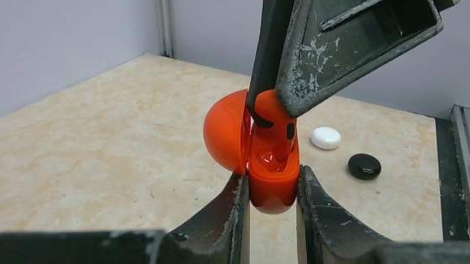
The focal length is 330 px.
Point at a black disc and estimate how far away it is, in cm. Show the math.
Position in the image: (363, 165)
Endpoints: (348, 166), (380, 166)
Apparent size = 380 − 348 = 32 px
True size ≈ 4.7 cm
Distance from the camera = focal length × true size / apparent size = 330 × 4.7 / 32 = 48.5 cm
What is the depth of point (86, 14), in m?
0.661
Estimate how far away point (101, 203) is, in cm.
41.1
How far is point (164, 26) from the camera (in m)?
0.866
